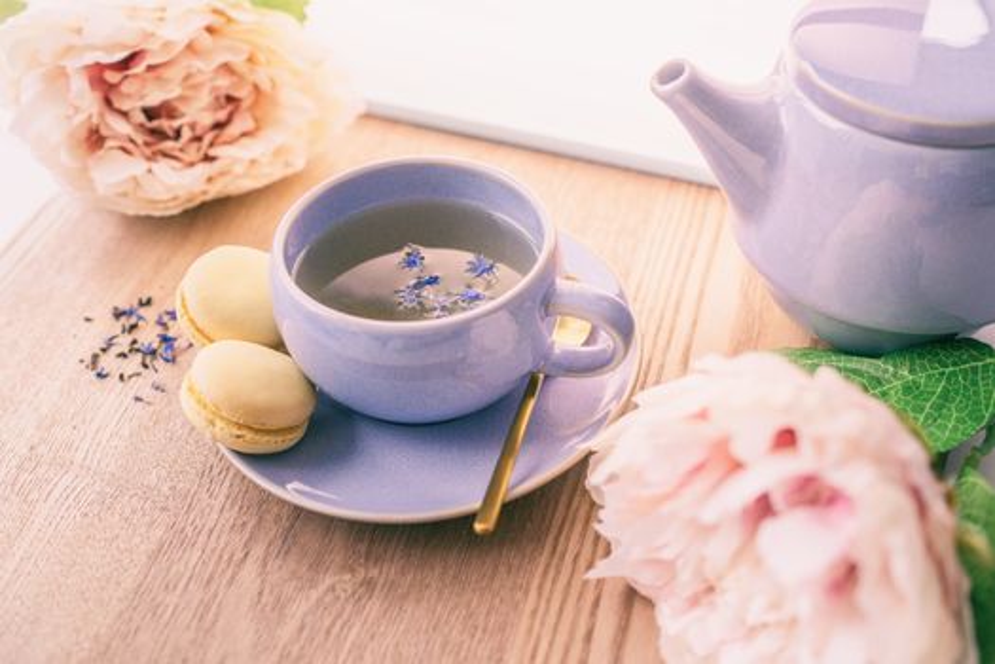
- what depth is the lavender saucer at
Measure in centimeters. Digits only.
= 53.2
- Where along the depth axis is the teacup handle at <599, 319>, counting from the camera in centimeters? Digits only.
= 52.0
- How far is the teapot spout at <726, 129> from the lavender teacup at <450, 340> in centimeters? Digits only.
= 12.1
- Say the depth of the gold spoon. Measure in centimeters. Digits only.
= 53.2
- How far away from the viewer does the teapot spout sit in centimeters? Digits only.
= 52.8
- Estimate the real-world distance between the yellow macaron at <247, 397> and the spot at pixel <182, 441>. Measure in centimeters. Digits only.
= 5.5
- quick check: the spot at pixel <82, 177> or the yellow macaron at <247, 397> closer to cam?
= yellow macaron at <247, 397>
